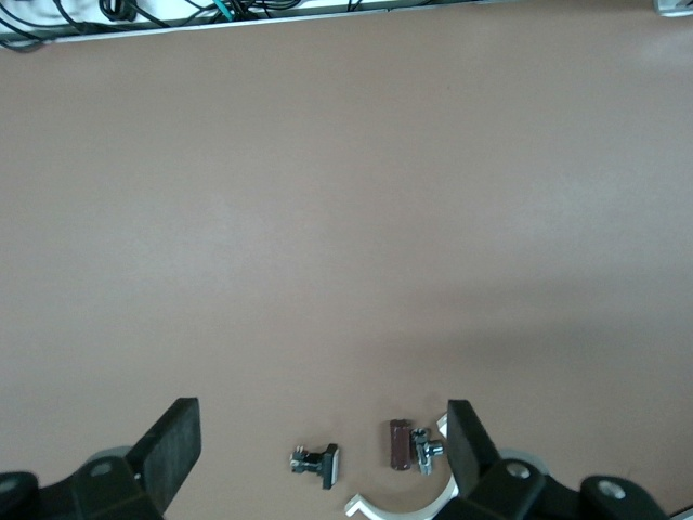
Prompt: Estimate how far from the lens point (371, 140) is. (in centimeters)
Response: approximately 59.1 centimeters

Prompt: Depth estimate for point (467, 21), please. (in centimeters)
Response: approximately 59.1 centimeters

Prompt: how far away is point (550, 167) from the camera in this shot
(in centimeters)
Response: approximately 59.1 centimeters

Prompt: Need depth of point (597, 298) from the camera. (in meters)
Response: approximately 0.592 meters

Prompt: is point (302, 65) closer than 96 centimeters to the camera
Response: yes

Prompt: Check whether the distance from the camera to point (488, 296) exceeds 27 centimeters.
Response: yes

